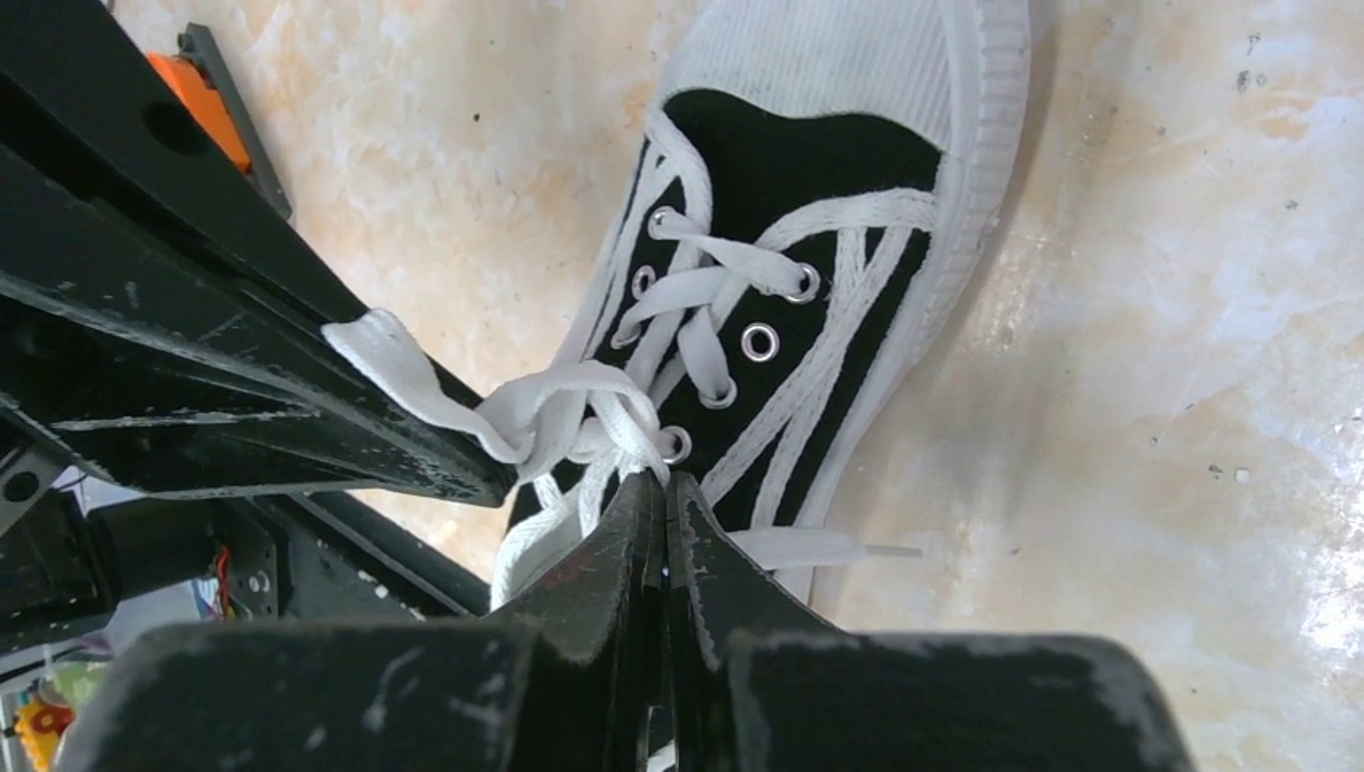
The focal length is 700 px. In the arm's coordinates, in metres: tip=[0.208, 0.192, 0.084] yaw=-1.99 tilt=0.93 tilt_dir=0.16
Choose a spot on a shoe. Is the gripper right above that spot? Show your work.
Shoe: pixel (803, 225)
Spot straight below the gripper: (815, 432)
Offset right in the picture: about 0.020 m
Offset up in the picture: about 0.055 m
Picture right, in the arm's axes = (cos(yaw), sin(yaw)) = (cos(-1.99), sin(-1.99)) = (-0.407, -0.913)
Picture up, in the arm's axes = (-sin(yaw), cos(yaw)) = (0.913, -0.407)
Move = offset right * picture right + offset up * picture up = 0.020 * (-0.407, -0.913) + 0.055 * (0.913, -0.407) = (0.042, -0.041) m
Target = tip + move = (0.208, 0.192) + (0.042, -0.041) = (0.250, 0.151) m
Length of the move = sqrt(0.042^2 + (-0.041)^2) = 0.059 m
Lined up (within 0.02 m)? 0.059 >= 0.02, so no
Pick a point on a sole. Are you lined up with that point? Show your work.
Sole: pixel (978, 52)
Spot straight below the gripper: (815, 432)
Offset right in the picture: about 0.052 m
Offset up in the picture: about 0.088 m
Picture right, in the arm's axes = (cos(yaw), sin(yaw)) = (cos(-1.99), sin(-1.99)) = (-0.407, -0.913)
Picture up, in the arm's axes = (-sin(yaw), cos(yaw)) = (0.913, -0.407)
Move = offset right * picture right + offset up * picture up = 0.052 * (-0.407, -0.913) + 0.088 * (0.913, -0.407) = (0.059, -0.083) m
Target = tip + move = (0.208, 0.192) + (0.059, -0.083) = (0.267, 0.109) m
Length of the move = sqrt(0.059^2 + (-0.083)^2) = 0.102 m
Lined up (within 0.02 m)? 0.102 >= 0.02, so no
